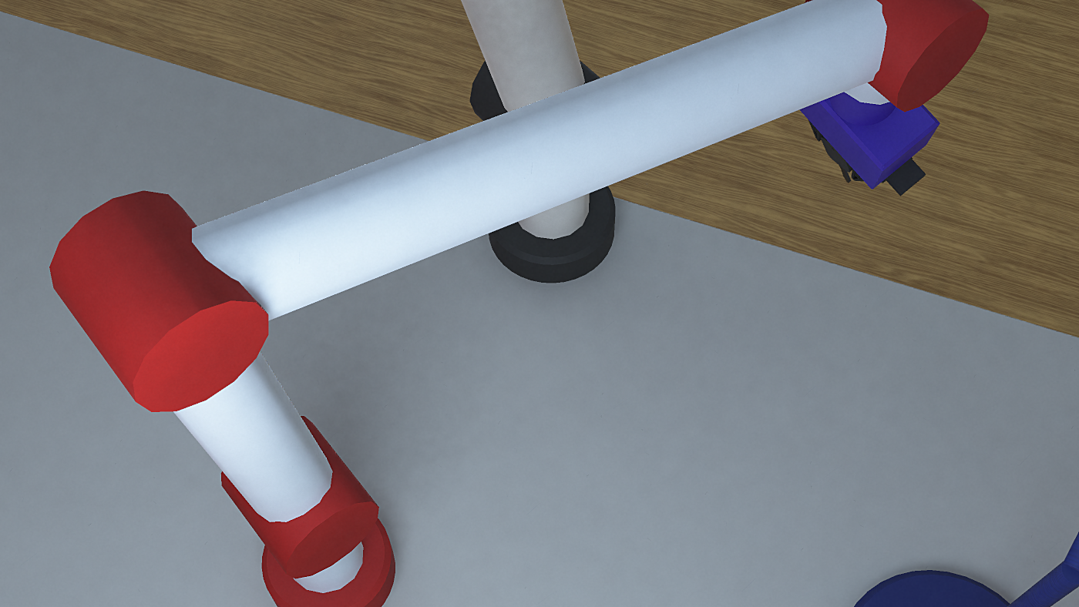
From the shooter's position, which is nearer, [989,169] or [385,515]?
[385,515]

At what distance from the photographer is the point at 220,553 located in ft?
3.189

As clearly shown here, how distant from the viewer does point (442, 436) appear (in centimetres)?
101.5

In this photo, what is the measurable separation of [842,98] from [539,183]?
27.4 centimetres

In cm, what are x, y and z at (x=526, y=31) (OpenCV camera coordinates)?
(-0.8, -16.2, 82.9)

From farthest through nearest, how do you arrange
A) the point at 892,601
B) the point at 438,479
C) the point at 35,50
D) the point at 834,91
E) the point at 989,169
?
the point at 989,169 → the point at 35,50 → the point at 438,479 → the point at 892,601 → the point at 834,91

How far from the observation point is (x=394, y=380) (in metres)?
1.038

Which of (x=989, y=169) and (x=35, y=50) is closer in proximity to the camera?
(x=35, y=50)

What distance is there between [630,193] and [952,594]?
3.694 feet

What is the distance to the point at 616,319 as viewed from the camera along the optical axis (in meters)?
1.062

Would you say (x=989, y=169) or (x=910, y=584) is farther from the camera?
(x=989, y=169)

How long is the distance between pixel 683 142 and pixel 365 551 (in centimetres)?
40.0

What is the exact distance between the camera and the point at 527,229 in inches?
41.67

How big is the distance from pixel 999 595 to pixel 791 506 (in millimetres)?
149

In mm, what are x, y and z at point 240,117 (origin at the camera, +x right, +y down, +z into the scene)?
(-251, -156, 1165)

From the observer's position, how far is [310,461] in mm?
771

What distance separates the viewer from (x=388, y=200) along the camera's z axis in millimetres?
622

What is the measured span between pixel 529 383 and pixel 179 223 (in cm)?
46.5

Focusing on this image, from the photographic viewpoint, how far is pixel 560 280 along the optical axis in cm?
107.1

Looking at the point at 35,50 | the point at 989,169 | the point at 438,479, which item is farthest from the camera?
the point at 989,169

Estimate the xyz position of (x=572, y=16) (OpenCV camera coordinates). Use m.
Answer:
(0.051, -0.447, 2.159)

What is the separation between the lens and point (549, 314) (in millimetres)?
1065

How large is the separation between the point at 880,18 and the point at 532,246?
15.74 inches
